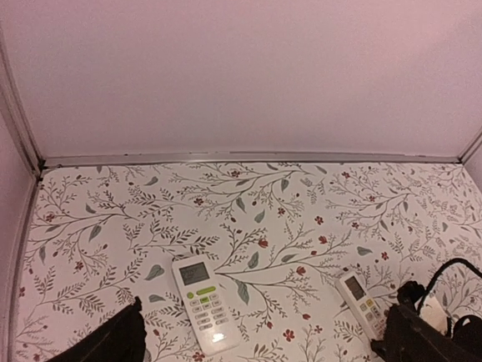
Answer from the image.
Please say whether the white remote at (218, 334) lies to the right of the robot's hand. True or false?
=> False
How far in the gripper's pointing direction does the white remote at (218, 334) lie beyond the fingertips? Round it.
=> About 6 inches.
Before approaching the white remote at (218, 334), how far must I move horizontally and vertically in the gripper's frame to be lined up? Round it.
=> 2 inches left, 9 inches down.
